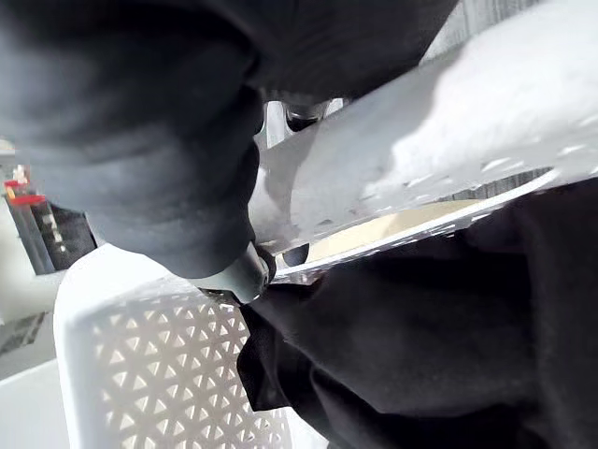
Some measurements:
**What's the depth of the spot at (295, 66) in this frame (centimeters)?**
Roughly 5.4 cm from the viewpoint.

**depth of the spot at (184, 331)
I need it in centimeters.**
Close to 17.9 cm.

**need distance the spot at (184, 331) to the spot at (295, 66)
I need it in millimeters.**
About 170 mm apart.

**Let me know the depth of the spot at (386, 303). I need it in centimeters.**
Roughly 12.8 cm from the viewpoint.

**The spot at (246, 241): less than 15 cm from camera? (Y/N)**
Y

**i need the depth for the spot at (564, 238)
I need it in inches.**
It's roughly 4.4 in from the lens.

